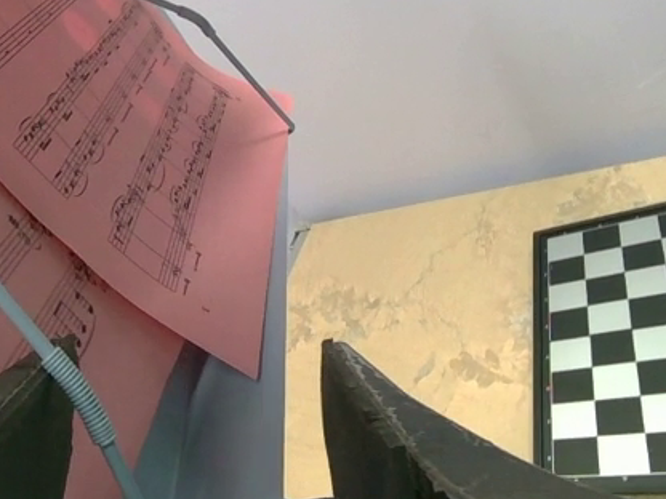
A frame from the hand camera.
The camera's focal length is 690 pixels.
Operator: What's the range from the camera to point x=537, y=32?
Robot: Close to 0.793 m.
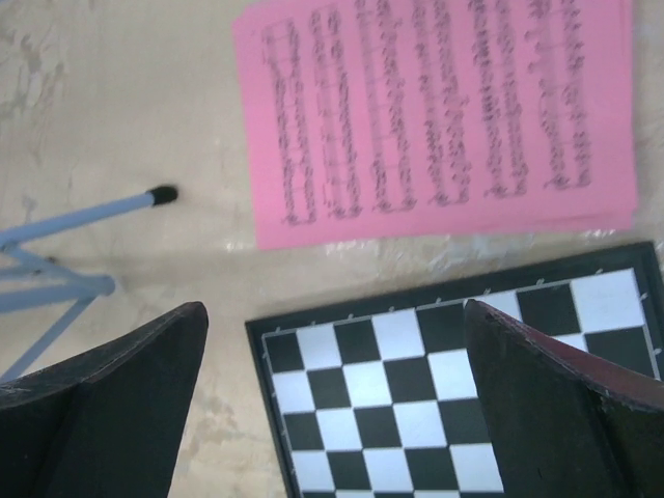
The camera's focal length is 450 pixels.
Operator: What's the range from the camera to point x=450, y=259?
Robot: Close to 0.348 m.
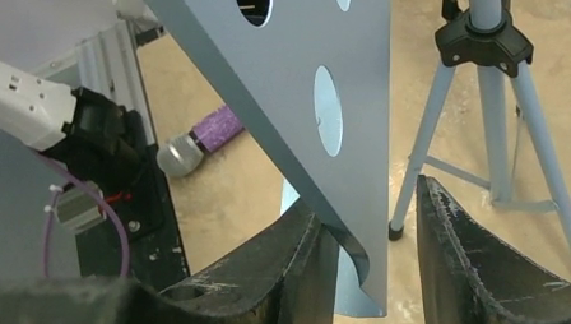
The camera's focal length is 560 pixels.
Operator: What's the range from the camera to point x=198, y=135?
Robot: Close to 0.738 m.
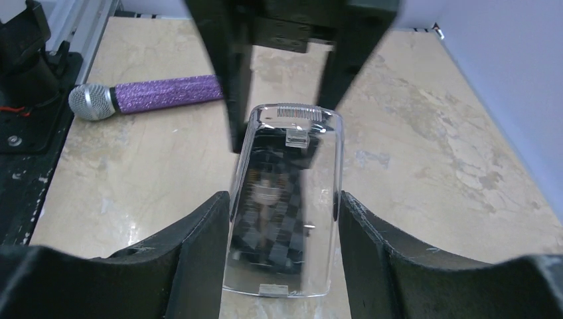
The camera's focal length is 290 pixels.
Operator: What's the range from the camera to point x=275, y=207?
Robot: Close to 0.131 m.
